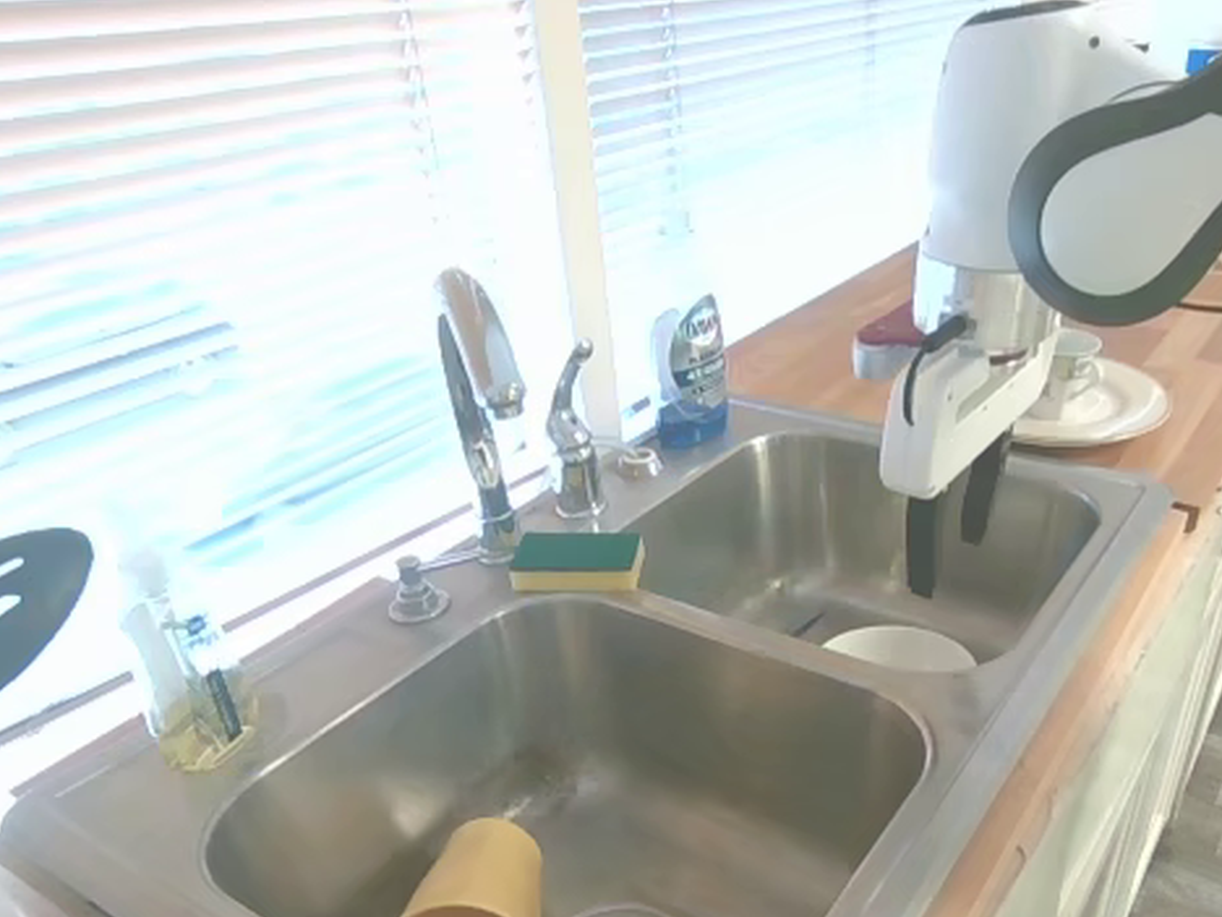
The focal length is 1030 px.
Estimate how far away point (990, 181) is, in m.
0.572
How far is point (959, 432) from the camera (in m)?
0.636
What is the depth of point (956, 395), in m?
0.612
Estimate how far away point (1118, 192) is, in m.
0.468
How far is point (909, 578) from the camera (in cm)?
72.2
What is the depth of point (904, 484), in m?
0.625
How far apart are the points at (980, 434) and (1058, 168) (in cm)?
21.0
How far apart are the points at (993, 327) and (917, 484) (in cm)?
10.3
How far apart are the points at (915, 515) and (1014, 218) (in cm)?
21.5
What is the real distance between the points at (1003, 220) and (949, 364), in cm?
8.4
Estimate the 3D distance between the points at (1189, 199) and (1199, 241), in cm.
2.0
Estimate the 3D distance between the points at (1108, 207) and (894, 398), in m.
0.170
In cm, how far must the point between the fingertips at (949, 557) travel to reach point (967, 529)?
4.0
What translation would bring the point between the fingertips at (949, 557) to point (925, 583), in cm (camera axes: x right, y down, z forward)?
-2.3, 2.0, -3.8
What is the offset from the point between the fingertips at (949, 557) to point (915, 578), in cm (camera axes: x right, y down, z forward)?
-3.0, 1.6, -3.5
